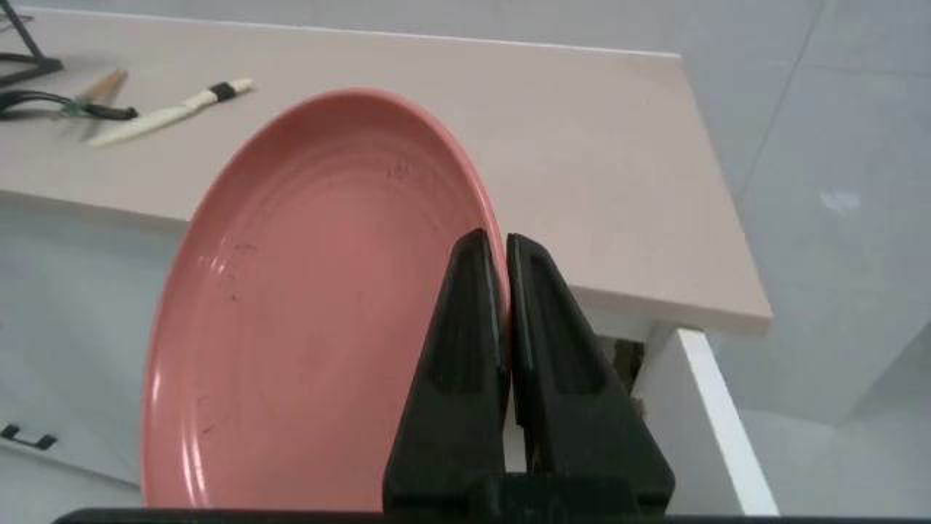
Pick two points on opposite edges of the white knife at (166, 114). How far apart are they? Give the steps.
Physical span ≈ 20.2 cm
Endpoints: (91, 145), (252, 80)
Span in the image = sqrt((252 - 91)^2 + (145 - 80)^2) = 174 px
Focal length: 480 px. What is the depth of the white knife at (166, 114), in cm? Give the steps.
Distance = focal length * physical span / span in the image = 480 * 20.2 / 174 = 55.7 cm
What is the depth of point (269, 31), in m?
0.833
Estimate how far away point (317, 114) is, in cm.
17.5
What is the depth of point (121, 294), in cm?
48.5
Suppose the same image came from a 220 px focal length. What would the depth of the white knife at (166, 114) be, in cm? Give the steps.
Distance = focal length * physical span / span in the image = 220 * 20.2 / 174 = 25.5 cm
